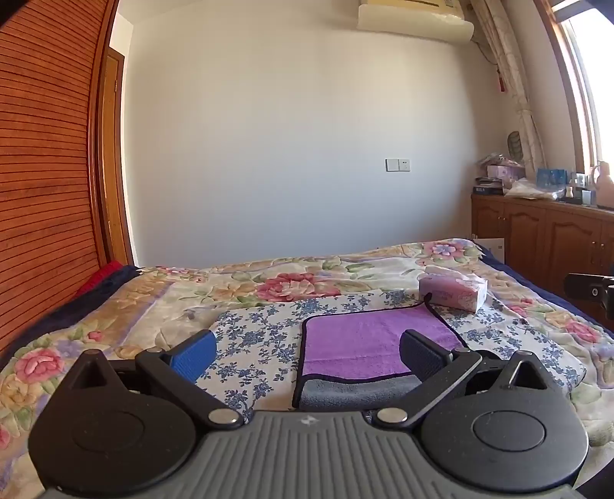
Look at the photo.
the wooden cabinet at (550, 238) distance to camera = 105.1 centimetres
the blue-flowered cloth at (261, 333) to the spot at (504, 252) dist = 161.0 centimetres
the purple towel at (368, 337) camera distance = 50.4 centimetres
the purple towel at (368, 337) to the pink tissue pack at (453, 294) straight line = 23.7 centimetres
